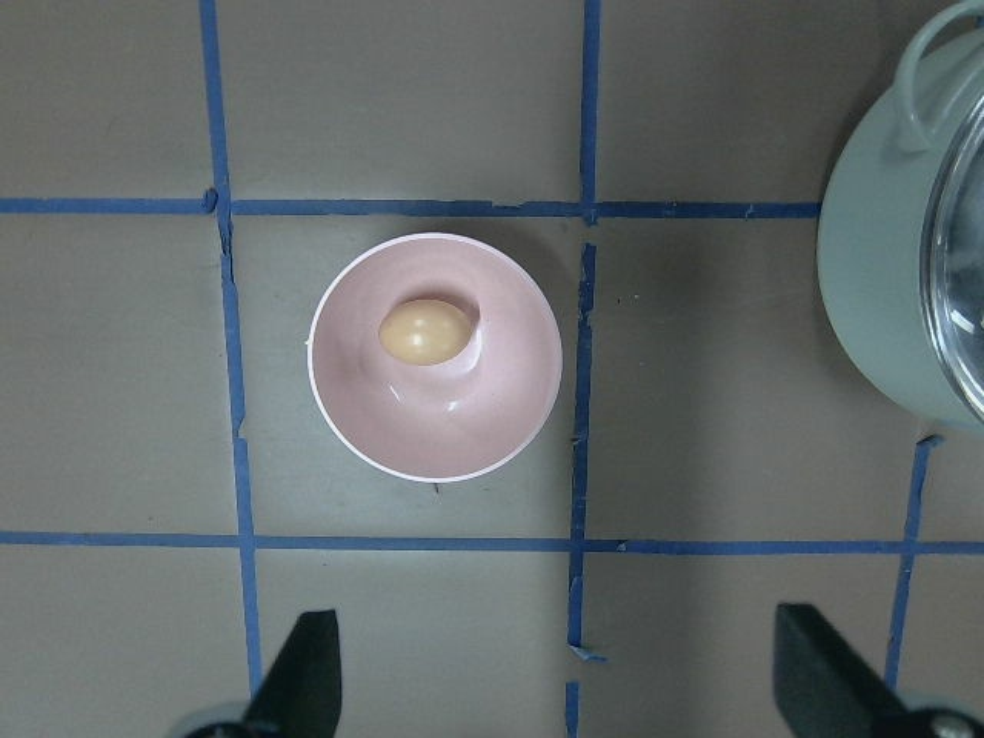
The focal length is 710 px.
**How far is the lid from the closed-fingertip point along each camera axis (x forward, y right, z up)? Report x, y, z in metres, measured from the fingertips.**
(0.186, 0.212, 0.128)

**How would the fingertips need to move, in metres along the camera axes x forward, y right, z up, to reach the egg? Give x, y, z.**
(0.286, -0.057, 0.083)

